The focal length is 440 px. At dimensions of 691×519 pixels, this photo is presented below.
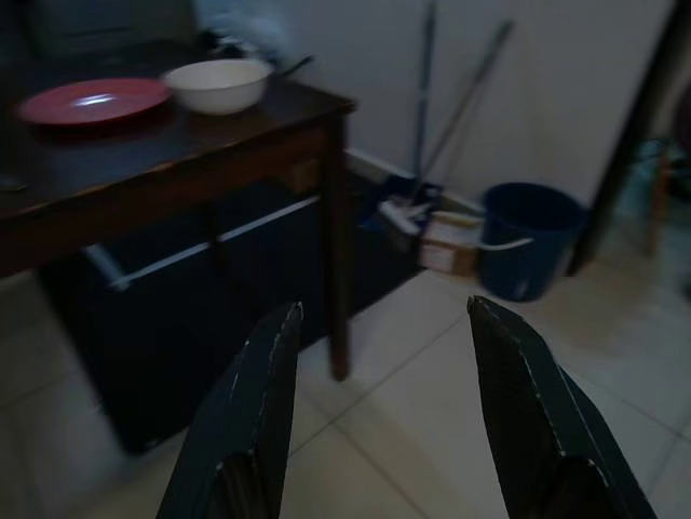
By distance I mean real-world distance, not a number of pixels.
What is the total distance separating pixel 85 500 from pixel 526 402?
1.105 meters

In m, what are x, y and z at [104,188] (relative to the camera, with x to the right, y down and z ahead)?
(-0.276, -0.077, 0.497)

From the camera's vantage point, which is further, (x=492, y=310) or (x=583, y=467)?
(x=492, y=310)

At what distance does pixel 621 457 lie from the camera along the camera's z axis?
0.217 feet

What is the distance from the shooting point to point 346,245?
870 millimetres

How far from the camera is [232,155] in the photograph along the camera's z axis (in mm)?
590

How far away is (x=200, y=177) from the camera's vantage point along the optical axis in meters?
0.573

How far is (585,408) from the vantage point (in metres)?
0.072

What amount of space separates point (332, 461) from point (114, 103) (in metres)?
0.831

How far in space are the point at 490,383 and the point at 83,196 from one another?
1.697 ft

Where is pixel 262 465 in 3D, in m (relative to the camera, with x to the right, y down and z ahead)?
(-0.013, 0.033, 0.068)

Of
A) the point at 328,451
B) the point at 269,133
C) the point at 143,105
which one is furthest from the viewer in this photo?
the point at 328,451

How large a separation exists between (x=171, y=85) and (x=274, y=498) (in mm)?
709

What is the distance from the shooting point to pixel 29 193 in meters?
0.495

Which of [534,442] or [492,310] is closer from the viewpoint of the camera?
[534,442]

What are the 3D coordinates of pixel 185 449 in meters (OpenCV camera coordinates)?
(-0.026, 0.031, 0.070)

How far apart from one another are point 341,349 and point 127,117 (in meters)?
0.666

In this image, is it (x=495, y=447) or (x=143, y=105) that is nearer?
(x=495, y=447)

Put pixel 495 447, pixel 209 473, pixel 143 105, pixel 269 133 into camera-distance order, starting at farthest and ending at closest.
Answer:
pixel 143 105, pixel 269 133, pixel 495 447, pixel 209 473

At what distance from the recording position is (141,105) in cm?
72.3

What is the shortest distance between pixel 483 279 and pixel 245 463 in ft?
4.548

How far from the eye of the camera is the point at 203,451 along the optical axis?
67 millimetres

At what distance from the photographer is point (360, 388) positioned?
1.114 meters
